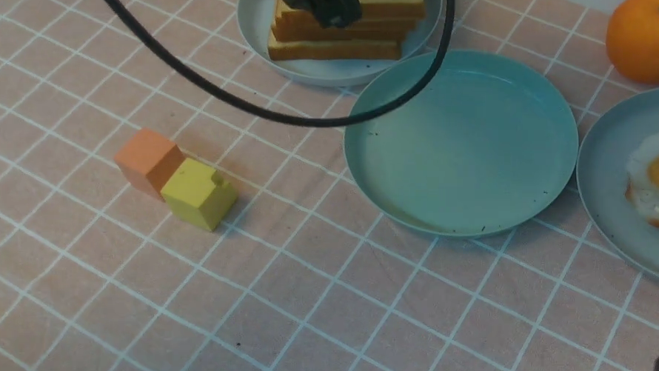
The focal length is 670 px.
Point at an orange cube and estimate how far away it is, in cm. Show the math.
Position in the image: (150, 157)
Opposite edges: (134, 186), (161, 135)
Span in the image = √((161 − 134)² + (186 − 135)²) = 58 px
Real span ≈ 4.6 cm
Depth = focal length × real span ÷ span in the image = 670 × 4.6 ÷ 58 = 53.1 cm
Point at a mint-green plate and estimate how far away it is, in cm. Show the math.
Position in the image: (463, 161)
Opposite edges: (385, 213), (553, 87)
Span in the image = √((553 − 385)² + (213 − 87)²) = 210 px
Real span ≈ 17.8 cm
Depth = focal length × real span ÷ span in the image = 670 × 17.8 ÷ 210 = 56.8 cm
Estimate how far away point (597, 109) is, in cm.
56.9
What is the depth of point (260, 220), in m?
0.522
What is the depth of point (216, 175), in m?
0.506
